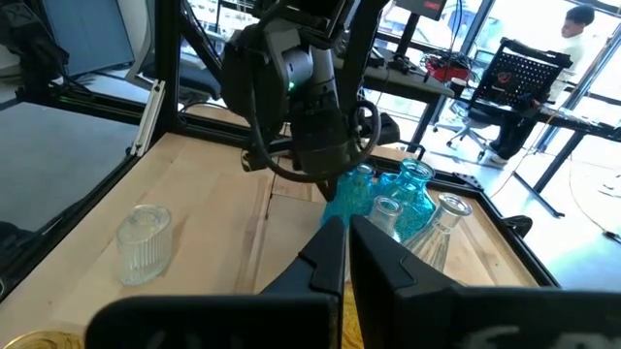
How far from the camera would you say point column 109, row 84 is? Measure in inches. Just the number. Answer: 108.4
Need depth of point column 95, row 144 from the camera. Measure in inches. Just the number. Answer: 74.9
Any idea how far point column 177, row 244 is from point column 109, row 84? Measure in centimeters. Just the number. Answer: 298.8
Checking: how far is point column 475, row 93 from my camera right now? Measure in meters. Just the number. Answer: 2.271
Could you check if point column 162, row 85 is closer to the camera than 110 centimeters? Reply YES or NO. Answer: YES.
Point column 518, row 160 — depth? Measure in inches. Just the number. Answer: 138.2
